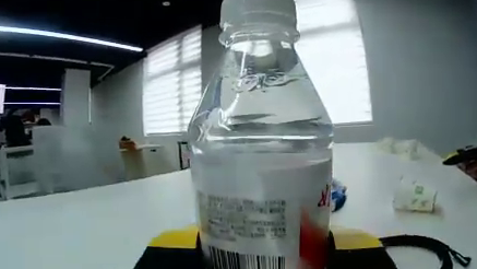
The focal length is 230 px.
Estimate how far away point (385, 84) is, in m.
2.240
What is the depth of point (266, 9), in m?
0.083
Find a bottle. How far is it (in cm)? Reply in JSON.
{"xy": [260, 127], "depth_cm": 7.4}
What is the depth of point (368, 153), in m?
1.191
